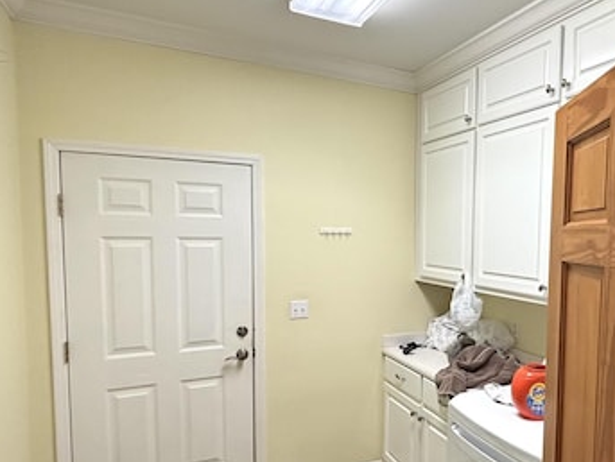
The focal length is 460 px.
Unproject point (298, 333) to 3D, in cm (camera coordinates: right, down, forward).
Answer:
(-3, 63, 280)

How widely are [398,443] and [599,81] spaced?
7.81ft

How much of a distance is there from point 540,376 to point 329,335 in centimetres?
150

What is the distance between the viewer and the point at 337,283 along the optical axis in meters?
2.87

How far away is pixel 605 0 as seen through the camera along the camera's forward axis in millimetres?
1575

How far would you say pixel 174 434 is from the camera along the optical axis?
264 centimetres

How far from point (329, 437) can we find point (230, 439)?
592 millimetres

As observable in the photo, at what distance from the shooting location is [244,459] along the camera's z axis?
2710mm

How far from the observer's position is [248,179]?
2726mm

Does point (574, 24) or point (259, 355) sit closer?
point (574, 24)

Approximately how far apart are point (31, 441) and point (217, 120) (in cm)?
182

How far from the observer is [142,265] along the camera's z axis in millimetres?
2615

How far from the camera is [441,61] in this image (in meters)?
2.62

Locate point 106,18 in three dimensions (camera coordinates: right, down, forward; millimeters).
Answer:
(-898, -995, 2536)

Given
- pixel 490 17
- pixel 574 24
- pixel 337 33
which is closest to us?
pixel 574 24

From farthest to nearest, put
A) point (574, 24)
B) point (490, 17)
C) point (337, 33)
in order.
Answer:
1. point (337, 33)
2. point (490, 17)
3. point (574, 24)

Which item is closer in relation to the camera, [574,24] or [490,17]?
[574,24]

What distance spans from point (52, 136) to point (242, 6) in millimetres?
1086

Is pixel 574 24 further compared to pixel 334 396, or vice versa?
pixel 334 396

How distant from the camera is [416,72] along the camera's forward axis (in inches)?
114

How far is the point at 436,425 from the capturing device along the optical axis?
87.3 inches

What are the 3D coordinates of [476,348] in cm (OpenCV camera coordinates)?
(89, 62, 224)

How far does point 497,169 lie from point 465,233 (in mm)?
415
